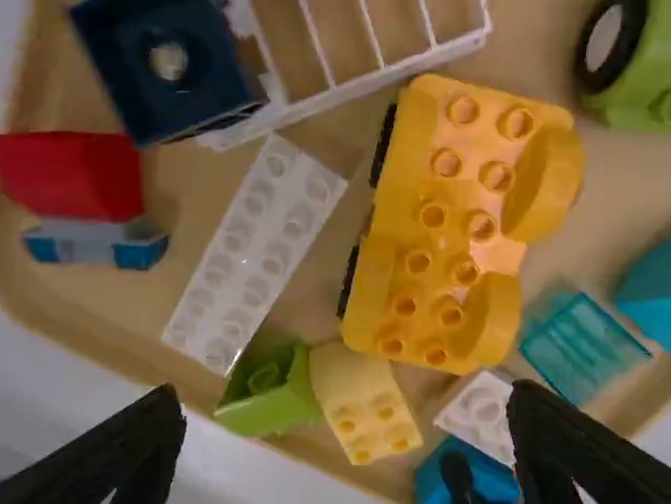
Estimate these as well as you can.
Operator: Which one is deeper in the image, the dark blue block near (158,63) or the small yellow block near (366,404)? Answer in JSON.
Robot: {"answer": "small yellow block"}
Operator: depth from camera for the green block near (278,394)
I need it in m. Answer in JSON.
Robot: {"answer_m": 0.153}
Operator: Estimate the real-world distance between the small yellow block near (366,404) and the long white block near (255,252). I need it in m. Answer in JSON.
Robot: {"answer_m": 0.074}
Operator: Give the depth of the yellow car block near (435,225) relative to the camera. I need it in m. Answer in JSON.
Robot: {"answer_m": 0.126}
Operator: How far back is the small white block near (483,416) relative to pixel (494,99), as seen by the camera? I need it in m. Answer in JSON.
Robot: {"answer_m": 0.054}
